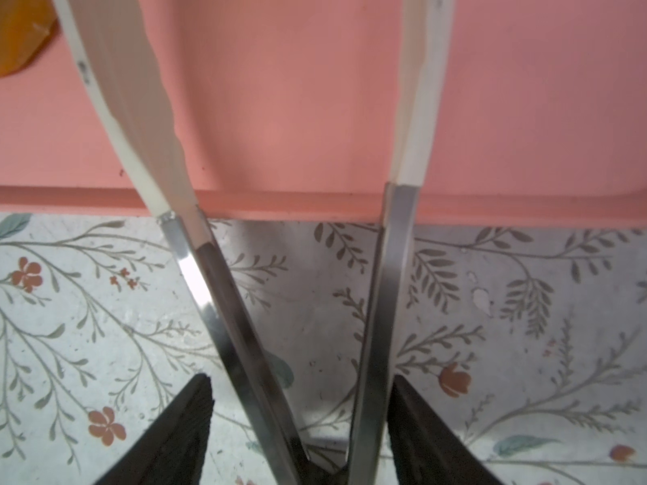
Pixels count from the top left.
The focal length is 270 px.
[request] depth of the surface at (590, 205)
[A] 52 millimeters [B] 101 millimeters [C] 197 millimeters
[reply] [B] 101 millimeters
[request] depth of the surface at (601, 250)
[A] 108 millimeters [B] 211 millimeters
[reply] [A] 108 millimeters
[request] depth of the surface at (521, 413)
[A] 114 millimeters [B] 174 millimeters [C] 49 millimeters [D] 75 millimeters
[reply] [A] 114 millimeters
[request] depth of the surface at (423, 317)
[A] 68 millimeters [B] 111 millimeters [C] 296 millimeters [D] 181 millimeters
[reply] [B] 111 millimeters
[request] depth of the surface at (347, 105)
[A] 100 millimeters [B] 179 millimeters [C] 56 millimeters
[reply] [A] 100 millimeters
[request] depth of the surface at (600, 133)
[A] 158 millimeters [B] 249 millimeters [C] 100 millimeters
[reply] [C] 100 millimeters
